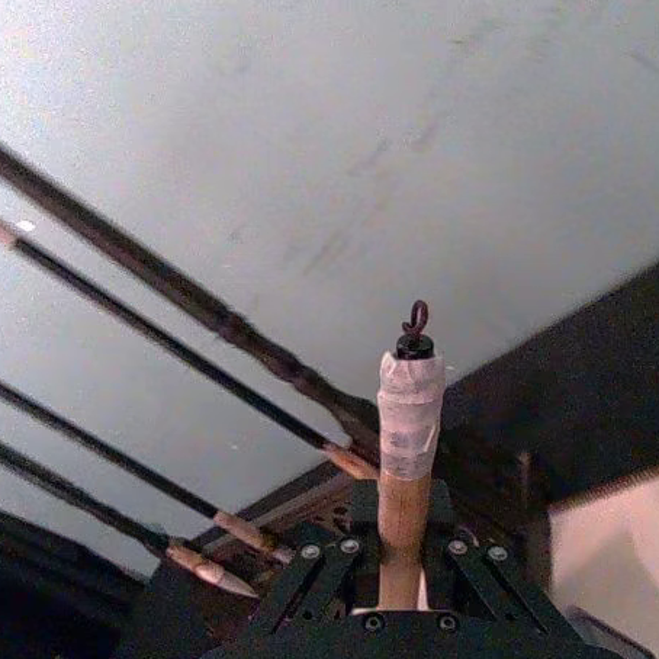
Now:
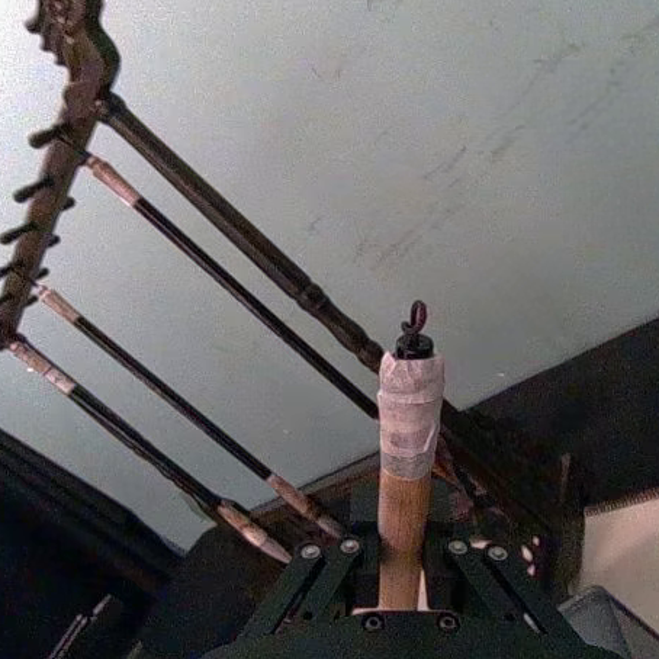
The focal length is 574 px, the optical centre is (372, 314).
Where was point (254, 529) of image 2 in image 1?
[209, 566]
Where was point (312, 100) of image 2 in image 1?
[217, 101]
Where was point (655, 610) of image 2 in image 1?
[631, 613]
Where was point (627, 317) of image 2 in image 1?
[571, 299]
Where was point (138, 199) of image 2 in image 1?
[17, 238]
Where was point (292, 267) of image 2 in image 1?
[207, 297]
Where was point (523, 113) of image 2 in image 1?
[444, 99]
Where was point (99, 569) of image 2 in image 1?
[55, 612]
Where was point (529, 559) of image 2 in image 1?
hidden
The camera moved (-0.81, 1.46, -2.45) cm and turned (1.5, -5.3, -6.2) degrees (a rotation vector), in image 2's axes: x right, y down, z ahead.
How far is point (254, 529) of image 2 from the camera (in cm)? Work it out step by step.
Same point in image 1: (209, 566)
Lens distortion: small
Corrected for the turn = (209, 566) rotated by (-1.5, 5.3, 6.2) degrees = (237, 562)
Parallax in y = 562 - 529 = 33 px
Pixels from centre = 562 - 314 = 248 px
Depth = (focal length * move down - pixels from centre * move ahead) / parallax = (574 * 1.46 - 248 * (-2.45)) / 33 = (838.04 - (-607.6)) / 33 = 1445.64 / 33 = 43.8 cm
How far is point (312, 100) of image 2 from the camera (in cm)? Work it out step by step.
Same point in image 1: (217, 101)
Lens distortion: small
Corrected for the turn = (217, 101) rotated by (-1.5, 5.3, 6.2) degrees = (296, 109)
Parallax in x = 296 - 312 = -16 px
Pixels from centre = 296 - 372 = -76 px
Depth = (focal length * move right - pixels from centre * move ahead) / parallax = (574 * (-0.81) - (-76) * (-2.45)) / (-16) = (-464.94 - 186.2) / (-16) = -651.14 / (-16) = 40.7 cm
